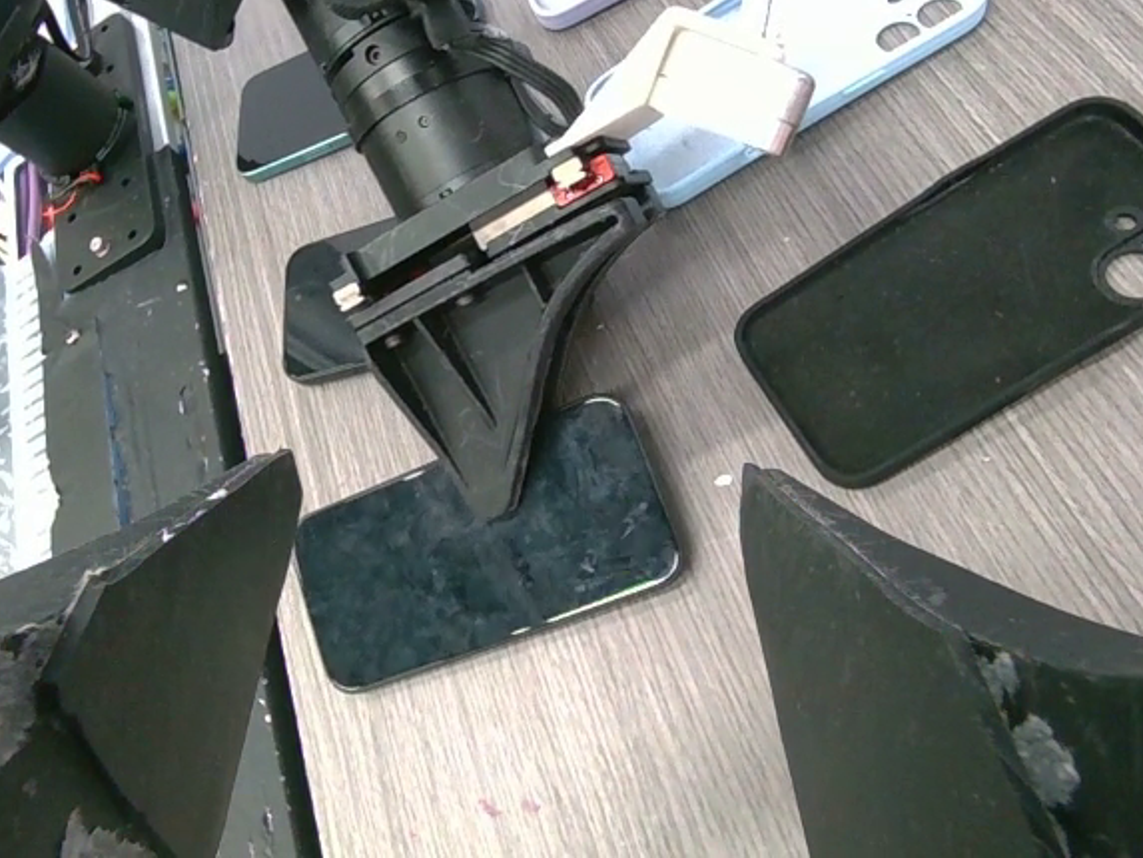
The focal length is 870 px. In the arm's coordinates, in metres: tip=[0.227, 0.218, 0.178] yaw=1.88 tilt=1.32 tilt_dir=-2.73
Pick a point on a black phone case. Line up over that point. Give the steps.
Black phone case: at (964, 304)
Where the gripper would land: (702, 619)
Gap right in the image ≈ 0.098 m
Gap up in the image ≈ 0.098 m
Image right, in the arm's axes = (cos(yaw), sin(yaw)) = (cos(1.88), sin(1.88)) = (-0.304, 0.953)
Image up, in the arm's axes = (-sin(yaw), cos(yaw)) = (-0.953, -0.304)
Move = gap right × image right + gap up × image up = 0.098 × (-0.304, 0.953) + 0.098 × (-0.953, -0.304) = (-0.123, 0.064) m
Target = tip + move = (0.227, 0.218) + (-0.123, 0.064) = (0.104, 0.282) m
Distance to move = √((-0.123)² + 0.064²) = 0.139 m
Lined up before the move (within 0.02 m)? 0.139 ≥ 0.02, so no
